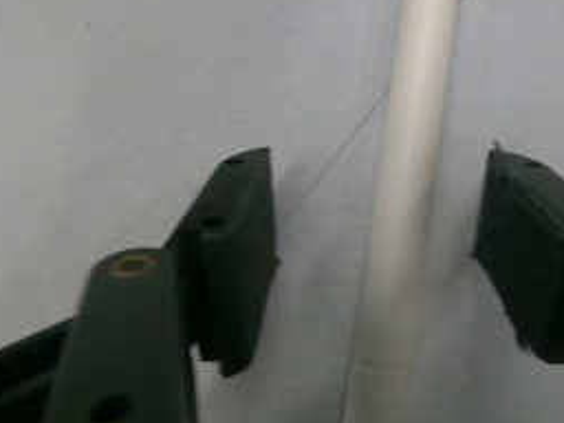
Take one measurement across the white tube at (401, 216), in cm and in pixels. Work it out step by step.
Real size ≈ 1.2 cm
Opposite edges: (374, 213), (429, 220)
Size in the image = √((429 − 374)² + (220 − 213)²) = 55 px
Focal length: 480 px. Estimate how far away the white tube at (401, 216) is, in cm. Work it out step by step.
Distance from the camera = focal length × real size ÷ size in the image = 480 × 1.2 ÷ 55 = 10.5 cm
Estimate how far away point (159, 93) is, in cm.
11.2
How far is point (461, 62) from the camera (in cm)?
10.9
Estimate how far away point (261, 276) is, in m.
0.086
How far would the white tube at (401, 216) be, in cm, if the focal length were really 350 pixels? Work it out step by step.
Distance from the camera = focal length × real size ÷ size in the image = 350 × 1.2 ÷ 55 = 7.6 cm
